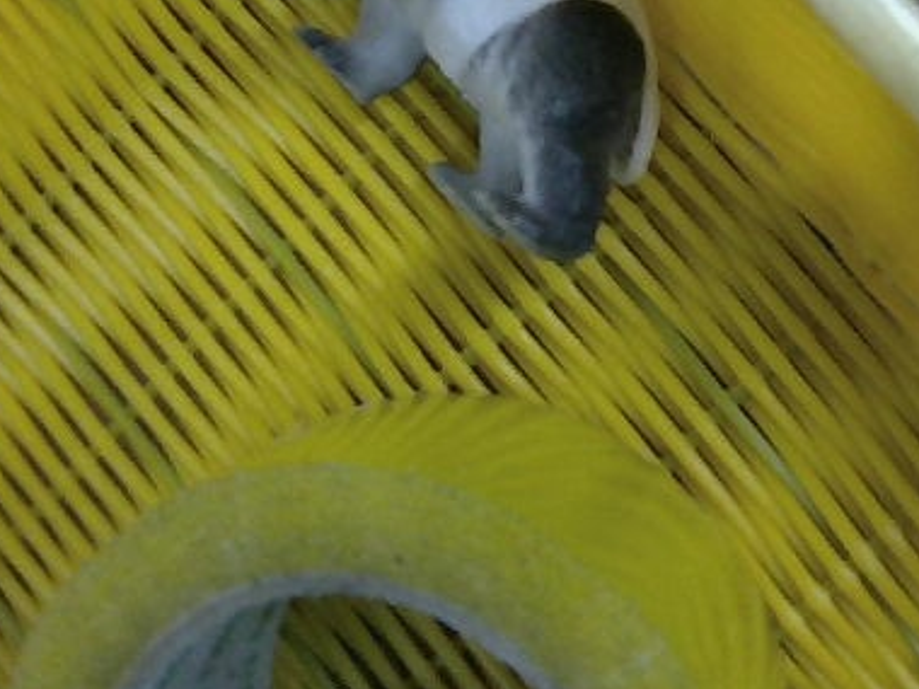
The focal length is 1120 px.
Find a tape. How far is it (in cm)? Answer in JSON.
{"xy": [501, 518], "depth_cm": 14.3}
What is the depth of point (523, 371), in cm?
19.6
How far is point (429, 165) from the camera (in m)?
0.191
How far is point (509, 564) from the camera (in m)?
0.143
